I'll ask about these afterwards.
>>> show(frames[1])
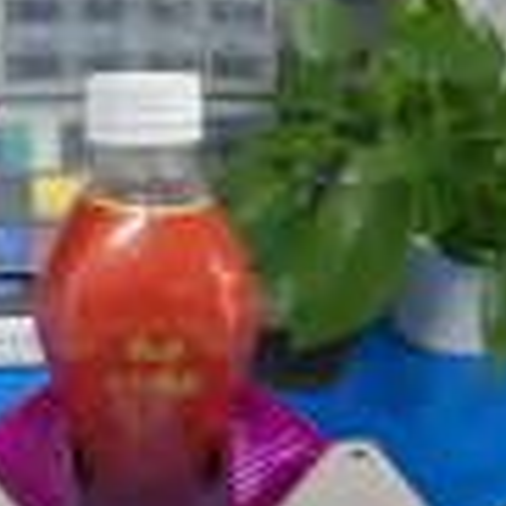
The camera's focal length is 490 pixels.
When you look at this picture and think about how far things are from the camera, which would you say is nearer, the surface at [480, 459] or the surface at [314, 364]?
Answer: Closer: the surface at [480, 459]
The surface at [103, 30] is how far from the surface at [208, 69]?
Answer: I get 4.3 inches.
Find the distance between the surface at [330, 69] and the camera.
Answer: 12.3 inches or so.
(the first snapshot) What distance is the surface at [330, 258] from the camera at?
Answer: Somewhere near 10.3 inches.
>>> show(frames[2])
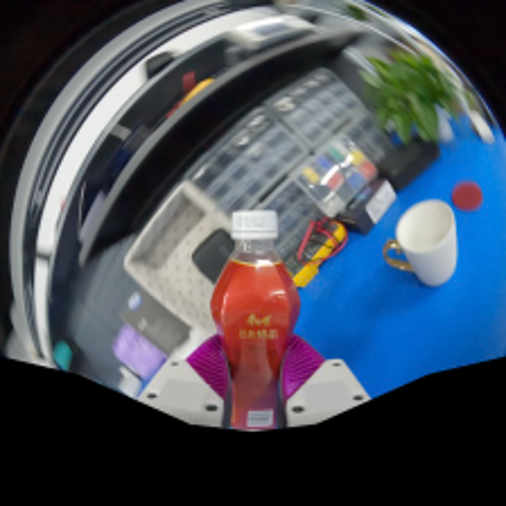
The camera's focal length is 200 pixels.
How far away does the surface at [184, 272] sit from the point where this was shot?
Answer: It's about 19.6 inches away.
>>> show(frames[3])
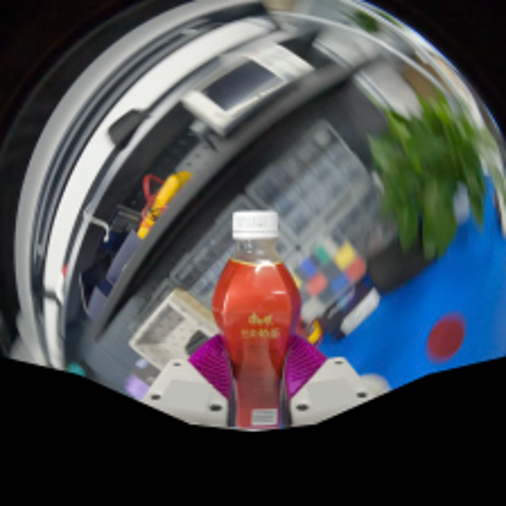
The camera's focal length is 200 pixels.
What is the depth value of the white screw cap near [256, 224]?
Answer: Close to 3.9 inches.
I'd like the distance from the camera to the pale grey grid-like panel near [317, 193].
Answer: 17.4 inches from the camera.
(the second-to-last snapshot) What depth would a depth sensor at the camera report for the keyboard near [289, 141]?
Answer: The keyboard near [289, 141] sits about 17.2 inches away.
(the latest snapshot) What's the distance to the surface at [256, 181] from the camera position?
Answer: Approximately 16.7 inches.
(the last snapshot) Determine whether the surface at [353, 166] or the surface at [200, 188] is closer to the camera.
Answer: I'd say the surface at [200, 188].
